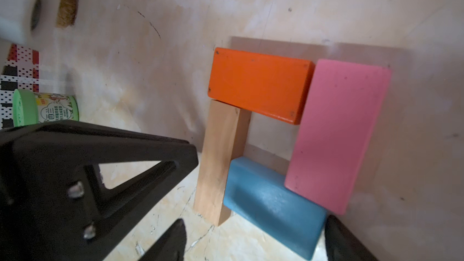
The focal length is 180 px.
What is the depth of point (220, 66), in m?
0.110
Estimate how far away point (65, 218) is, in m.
0.082
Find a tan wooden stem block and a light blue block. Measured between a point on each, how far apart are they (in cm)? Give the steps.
Tan wooden stem block: at (229, 119), depth ≈ 11.2 cm
Light blue block: at (278, 210), depth ≈ 9.7 cm
Difference across the image ≈ 5.3 cm
Depth difference = 11.2 − 9.7 = 1.5 cm
Straight-line distance = √(difference across the image² + depth difference²) = √(5.3² + 1.5²) = 5.5 cm
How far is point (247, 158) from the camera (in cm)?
12.0
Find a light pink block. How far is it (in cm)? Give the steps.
Position in the image: (348, 88)
Edges: (310, 200), (356, 64)
Span in the image = √((356 − 310)² + (200 − 64)²) = 144 px
Physical span ≈ 5.9 cm
Distance from the camera = focal length × physical span / span in the image = 180 × 5.9 / 144 = 7.4 cm
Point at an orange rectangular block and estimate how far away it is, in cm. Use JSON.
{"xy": [262, 83], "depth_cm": 9.7}
